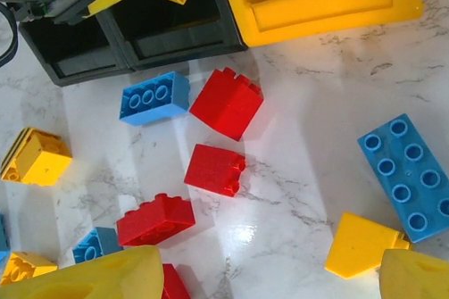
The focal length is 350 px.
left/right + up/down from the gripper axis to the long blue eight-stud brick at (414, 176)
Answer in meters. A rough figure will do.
0.07 m to the right, 0.03 m down
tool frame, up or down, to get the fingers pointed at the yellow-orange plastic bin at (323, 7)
up
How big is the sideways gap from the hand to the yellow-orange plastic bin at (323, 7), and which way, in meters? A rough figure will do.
0.03 m to the right
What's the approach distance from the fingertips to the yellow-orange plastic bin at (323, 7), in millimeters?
about 166 mm
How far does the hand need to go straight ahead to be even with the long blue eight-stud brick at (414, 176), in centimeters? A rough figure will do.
about 9 cm
